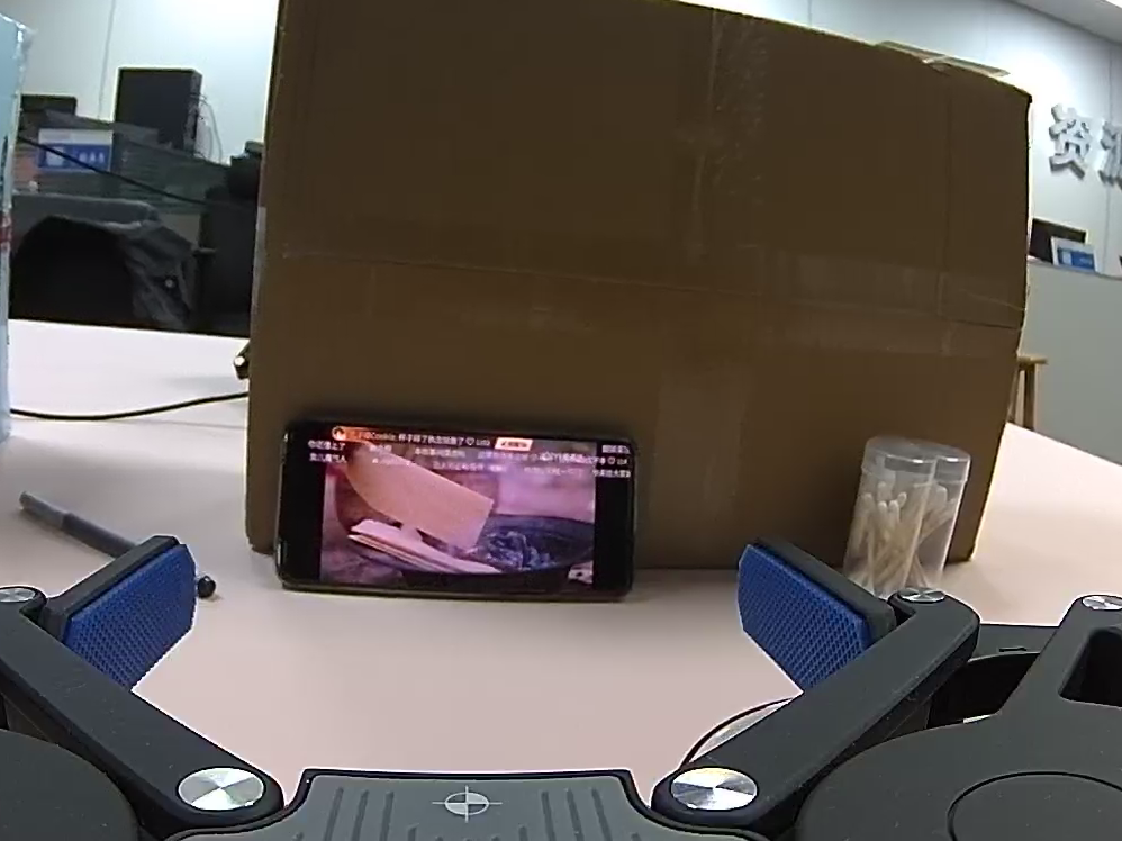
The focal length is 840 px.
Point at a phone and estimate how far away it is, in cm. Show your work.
Location: (457, 507)
Edge pixels: (280, 501), (632, 521)
Span in the image = √((632 − 280)² + (521 − 501)²) = 353 px
True span ≈ 16.3 cm
Depth = focal length × true span ÷ span in the image = 840 × 16.3 ÷ 353 = 38.8 cm
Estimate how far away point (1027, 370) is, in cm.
236.5
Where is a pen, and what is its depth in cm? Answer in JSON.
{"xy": [97, 533], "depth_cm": 37.4}
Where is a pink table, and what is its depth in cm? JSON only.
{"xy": [425, 676], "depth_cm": 29.8}
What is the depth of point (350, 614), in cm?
34.2
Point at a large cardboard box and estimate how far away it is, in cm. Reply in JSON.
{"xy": [625, 261], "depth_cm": 39.0}
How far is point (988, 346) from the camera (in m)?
0.409
